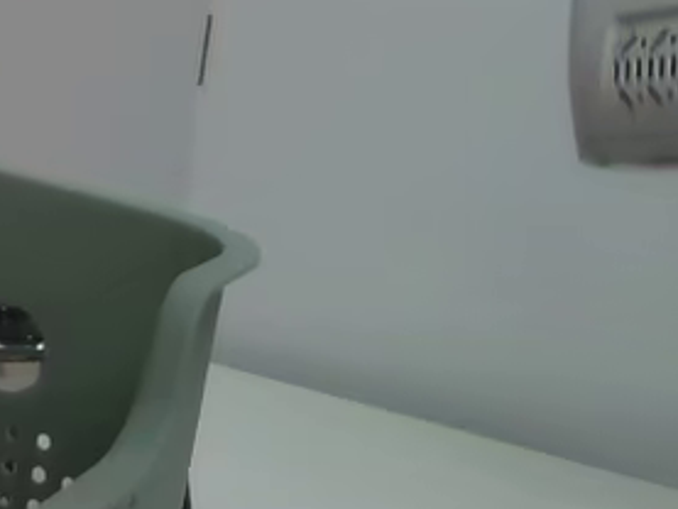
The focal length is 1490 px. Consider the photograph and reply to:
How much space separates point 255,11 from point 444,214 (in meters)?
0.170

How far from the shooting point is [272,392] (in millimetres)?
889

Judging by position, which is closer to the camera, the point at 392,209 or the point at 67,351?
the point at 67,351

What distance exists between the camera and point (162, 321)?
32.9cm

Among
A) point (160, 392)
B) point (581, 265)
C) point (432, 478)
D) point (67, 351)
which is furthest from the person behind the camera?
point (581, 265)

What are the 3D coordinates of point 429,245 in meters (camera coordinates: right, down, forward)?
(0.056, -0.005, 0.923)

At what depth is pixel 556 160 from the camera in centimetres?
89.4

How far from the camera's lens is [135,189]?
2.925 ft

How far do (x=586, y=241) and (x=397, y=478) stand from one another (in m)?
0.209

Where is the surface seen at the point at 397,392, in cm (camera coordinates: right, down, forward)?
(3.7, 8.8, 94.2)

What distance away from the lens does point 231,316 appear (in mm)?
965

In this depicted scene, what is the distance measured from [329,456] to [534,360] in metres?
0.180

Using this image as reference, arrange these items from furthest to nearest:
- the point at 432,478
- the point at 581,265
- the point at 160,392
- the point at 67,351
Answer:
the point at 581,265 → the point at 432,478 → the point at 67,351 → the point at 160,392

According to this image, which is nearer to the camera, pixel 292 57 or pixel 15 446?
pixel 15 446

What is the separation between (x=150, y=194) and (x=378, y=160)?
0.141 metres

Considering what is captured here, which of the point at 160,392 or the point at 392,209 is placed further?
the point at 392,209

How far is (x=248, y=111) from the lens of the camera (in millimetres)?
940

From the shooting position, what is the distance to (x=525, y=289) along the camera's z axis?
2.990ft

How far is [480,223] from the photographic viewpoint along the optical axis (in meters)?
0.912

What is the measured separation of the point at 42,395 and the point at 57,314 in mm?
25

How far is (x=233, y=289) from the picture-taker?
0.964 metres

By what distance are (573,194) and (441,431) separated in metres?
0.163

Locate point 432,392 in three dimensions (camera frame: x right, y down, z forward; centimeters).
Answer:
(5.9, 8.7, 93.7)
